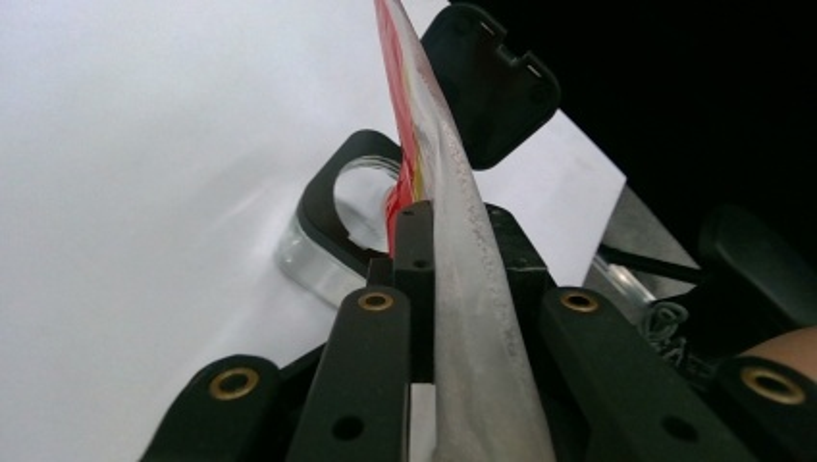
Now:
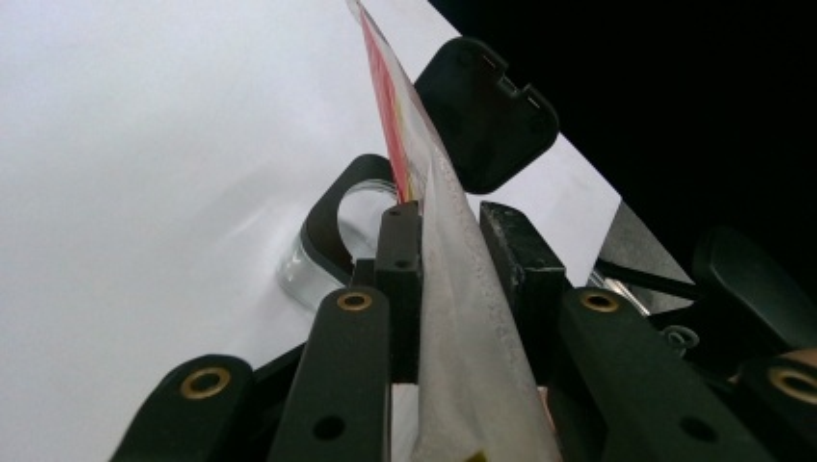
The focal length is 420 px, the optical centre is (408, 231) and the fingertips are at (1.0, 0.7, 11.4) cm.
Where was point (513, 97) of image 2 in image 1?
[513, 65]
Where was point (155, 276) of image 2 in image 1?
[150, 258]
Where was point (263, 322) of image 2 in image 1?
[261, 303]
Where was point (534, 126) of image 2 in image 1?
[535, 95]
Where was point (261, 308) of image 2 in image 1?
[259, 290]
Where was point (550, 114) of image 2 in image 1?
[551, 83]
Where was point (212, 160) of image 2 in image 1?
[207, 140]
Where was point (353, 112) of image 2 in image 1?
[350, 89]
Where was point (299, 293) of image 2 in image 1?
[298, 274]
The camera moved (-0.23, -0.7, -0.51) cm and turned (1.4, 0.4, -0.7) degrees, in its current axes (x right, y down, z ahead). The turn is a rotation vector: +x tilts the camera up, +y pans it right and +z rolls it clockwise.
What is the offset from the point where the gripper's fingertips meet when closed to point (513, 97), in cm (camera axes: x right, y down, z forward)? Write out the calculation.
Same point in image 1: (513, 65)
Lens distortion: small
Corrected for the turn = (513, 65) rotated by (-1.4, -0.4, 0.7) degrees = (511, 78)
Parallax in y = 78 − 97 = -19 px
Pixels from centre = 78 − 231 = -153 px
Depth = (focal length × move down − pixels from centre × move ahead) ÷ parallax = (420 × (-0.7) − (-153) × (-0.51)) ÷ (-19) = (-294 − 78.03) ÷ (-19) = -372.03 ÷ (-19) = 19.6 cm
Right of the camera = (x − centre x) × depth ÷ focal length = (513 − 408) × 19.6 ÷ 420 = 4.9 cm
Down from the camera = (y − centre y) × depth ÷ focal length = (97 − 231) × 19.6 ÷ 420 = -6.3 cm
From the fingertips = (right, down, depth) − fingertips = (4.9, -6.3, 19.6) − (1.0, 0.7, 11.4) = (3.9, -7.0, 8.2) cm
Is that point where the fingertips would close? no
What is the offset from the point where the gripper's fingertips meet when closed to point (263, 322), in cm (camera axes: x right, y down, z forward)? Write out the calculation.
Same point in image 1: (261, 303)
Lens distortion: small
Corrected for the turn = (261, 303) rotated by (-1.4, -0.4, 0.7) degrees = (256, 312)
Parallax in y = 312 − 322 = -10 px
Pixels from centre = 312 − 231 = 81 px
Depth = (focal length × move down − pixels from centre × move ahead) ÷ parallax = (420 × (-0.7) − 81 × (-0.51)) ÷ (-10) = (-294 − (-41.31)) ÷ (-10) = -252.69 ÷ (-10) = 25.3 cm
Right of the camera = (x − centre x) × depth ÷ focal length = (263 − 408) × 25.3 ÷ 420 = -8.7 cm
Down from the camera = (y − centre y) × depth ÷ focal length = (322 − 231) × 25.3 ÷ 420 = 5.5 cm
From the fingertips = (right, down, depth) − fingertips = (-8.7, 5.5, 25.3) − (1.0, 0.7, 11.4) = (-9.7, 4.8, 13.9) cm
Is that point where the fingertips would close? no
